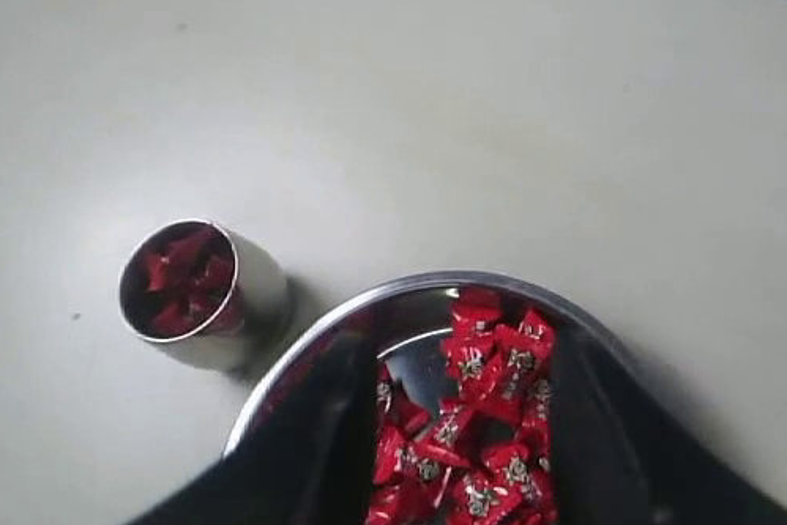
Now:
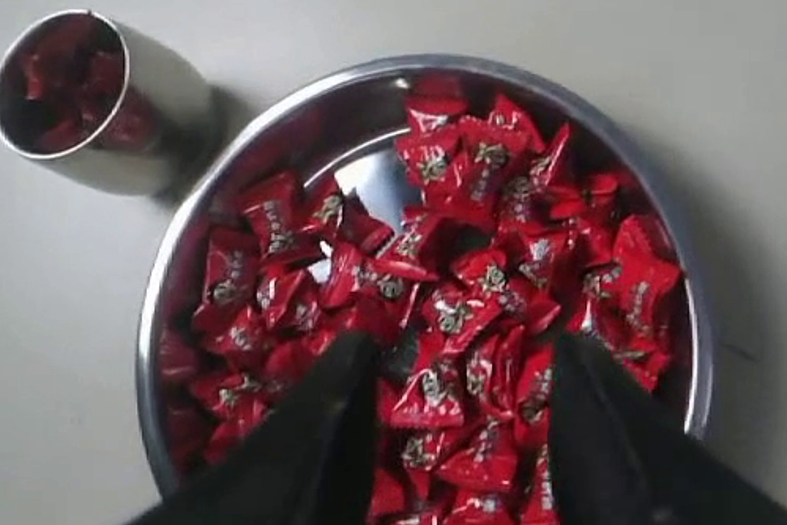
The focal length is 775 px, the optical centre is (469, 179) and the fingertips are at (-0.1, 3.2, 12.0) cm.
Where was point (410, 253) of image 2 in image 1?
[448, 441]
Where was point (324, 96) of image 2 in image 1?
[385, 299]
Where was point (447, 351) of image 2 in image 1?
out of view
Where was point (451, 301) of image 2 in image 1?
[480, 487]
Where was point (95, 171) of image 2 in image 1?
[189, 349]
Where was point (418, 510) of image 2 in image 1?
out of view
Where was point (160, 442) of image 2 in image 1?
out of view
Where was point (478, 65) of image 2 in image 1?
[514, 285]
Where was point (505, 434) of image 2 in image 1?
out of view
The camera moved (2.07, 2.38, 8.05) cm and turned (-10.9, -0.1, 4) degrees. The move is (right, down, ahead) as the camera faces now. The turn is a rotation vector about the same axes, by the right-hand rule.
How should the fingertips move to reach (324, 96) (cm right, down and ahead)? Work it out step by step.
Same point in image 1: (385, 299)
Lens distortion: small
With the camera's turn undone = (385, 299) rotated by (10.9, 0.1, -4) degrees = (391, 156)
Shift in x = 391 - 324 = 67 px
Pixels from centre = 391 - 469 = -78 px
Depth = (focal length * move right - pixels from centre * move ahead) / shift = (775 * 2.07 - (-78) * 8.05) / 67 = (1604.25 - (-627.9)) / 67 = 2232.15 / 67 = 33.3 cm
Right of the camera = (x - centre x) * depth / focal length = (324 - 469) * 33.3 / 775 = -6.2 cm
Down from the camera = (y - centre y) * depth / focal length = (96 - 179) * 33.3 / 775 = -3.6 cm
From the fingertips = (right, down, depth) - fingertips = (-6.2, -3.6, 33.3) - (-0.1, 3.2, 12.0) = (-6.1, -6.8, 21.3) cm
Between the fingers? no
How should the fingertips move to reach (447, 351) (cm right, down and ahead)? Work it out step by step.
Same point in image 1: out of view, so can't triangulate
Depth by eye ~ 30.9 cm
Right of the camera = (x - centre x) * depth / focal length = (447 - 469) * 30.9 / 775 = -0.9 cm
Down from the camera = (y - centre y) * depth / focal length = (351 - 179) * 30.9 / 775 = 6.9 cm
From the fingertips = (right, down, depth) - fingertips = (-0.9, 6.9, 30.9) - (-0.1, 3.2, 12.0) = (-0.8, 3.7, 18.9) cm
Between the fingers? no
